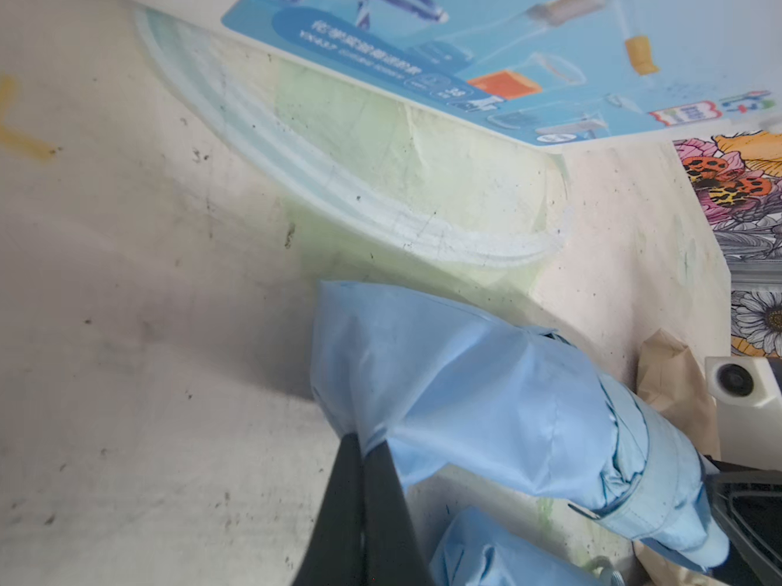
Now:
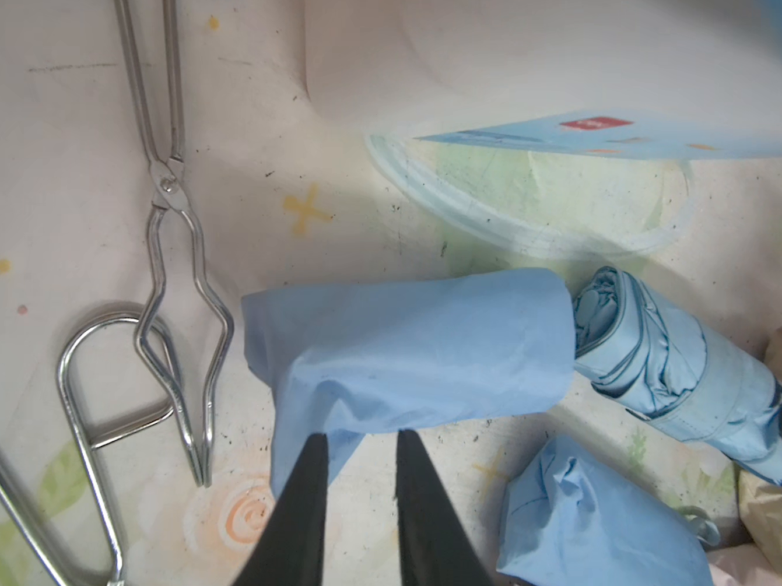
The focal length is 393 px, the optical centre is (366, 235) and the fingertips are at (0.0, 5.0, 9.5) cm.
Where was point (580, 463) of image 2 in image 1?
[499, 553]
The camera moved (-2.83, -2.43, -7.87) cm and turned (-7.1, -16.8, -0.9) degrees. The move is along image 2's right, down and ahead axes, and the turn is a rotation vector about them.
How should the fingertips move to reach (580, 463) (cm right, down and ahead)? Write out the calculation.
In image 1: (499, 553)
Lens distortion: small
Corrected for the turn = (499, 553) rotated by (7.1, 16.8, 0.9) degrees = (620, 521)
Disparity in y = 521 - 463 = 58 px
Pixels from centre = 521 - 235 = 286 px
Depth = (focal length * move down - pixels from centre * move ahead) / disparity = (393 * (-2.43) - 286 * (-7.87)) / 58 = (-954.99 - (-2250.82)) / 58 = 1295.83 / 58 = 22.3 cm
Right of the camera: about 12.1 cm
Down from the camera: about 12.1 cm
Offset = (right, down, depth) - fingertips = (12.1, 12.1, 22.3) - (0.0, 5.0, 9.5) = (12.1, 7.1, 12.8) cm
Between the fingers? no
